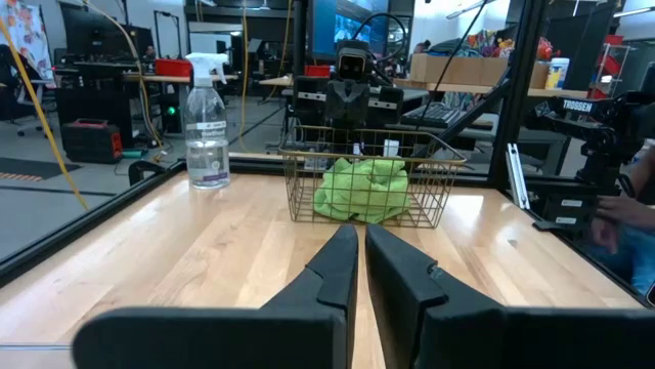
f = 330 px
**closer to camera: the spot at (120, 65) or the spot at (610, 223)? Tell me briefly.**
Looks like the spot at (610, 223).

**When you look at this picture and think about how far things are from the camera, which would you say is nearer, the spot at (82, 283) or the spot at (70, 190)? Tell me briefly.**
The spot at (82, 283) is in front.

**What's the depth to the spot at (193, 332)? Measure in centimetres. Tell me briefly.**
Estimated at 3.5 centimetres.

